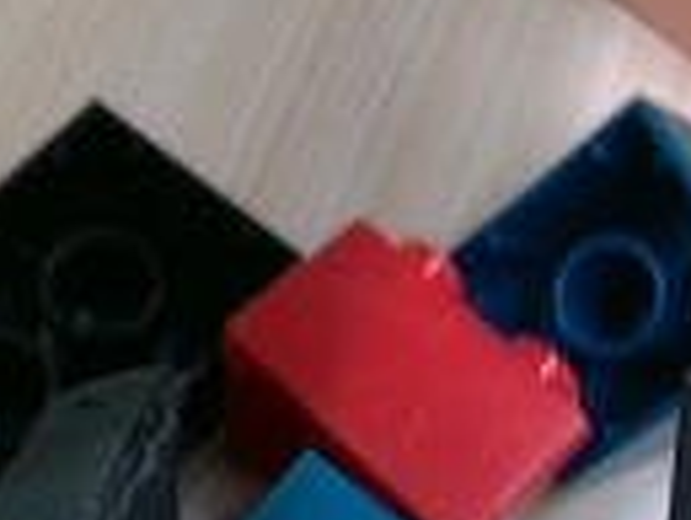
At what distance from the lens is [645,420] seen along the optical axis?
126mm

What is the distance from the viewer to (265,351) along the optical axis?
11.1 cm

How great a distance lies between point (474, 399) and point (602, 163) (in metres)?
0.04

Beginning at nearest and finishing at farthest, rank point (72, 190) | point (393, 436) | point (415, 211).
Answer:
1. point (393, 436)
2. point (72, 190)
3. point (415, 211)

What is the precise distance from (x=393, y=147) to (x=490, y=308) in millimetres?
34

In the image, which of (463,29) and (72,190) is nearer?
(72,190)

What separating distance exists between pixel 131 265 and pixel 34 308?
0.44 inches

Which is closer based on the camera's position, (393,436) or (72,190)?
(393,436)

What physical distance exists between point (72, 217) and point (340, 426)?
0.04 meters

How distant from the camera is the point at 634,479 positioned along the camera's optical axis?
14.1 cm

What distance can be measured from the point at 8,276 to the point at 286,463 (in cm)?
3.6

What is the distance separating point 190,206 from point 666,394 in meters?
0.06

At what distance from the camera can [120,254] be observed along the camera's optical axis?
126 millimetres

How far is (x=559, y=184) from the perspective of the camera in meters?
0.14

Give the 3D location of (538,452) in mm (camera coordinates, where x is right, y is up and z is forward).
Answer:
(18, -18, 109)

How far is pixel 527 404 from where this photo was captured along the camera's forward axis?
0.11 meters

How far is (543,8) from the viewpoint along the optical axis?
0.582ft

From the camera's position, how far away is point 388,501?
10.8 centimetres

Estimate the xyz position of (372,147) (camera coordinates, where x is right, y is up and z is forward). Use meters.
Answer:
(0.004, 0.015, 0.162)

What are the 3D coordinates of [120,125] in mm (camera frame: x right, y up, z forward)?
(-25, 14, 130)

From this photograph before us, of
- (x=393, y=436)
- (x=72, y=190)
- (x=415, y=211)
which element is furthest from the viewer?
(x=415, y=211)

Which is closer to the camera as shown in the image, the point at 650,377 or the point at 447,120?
the point at 650,377

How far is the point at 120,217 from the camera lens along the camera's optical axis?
0.13 m
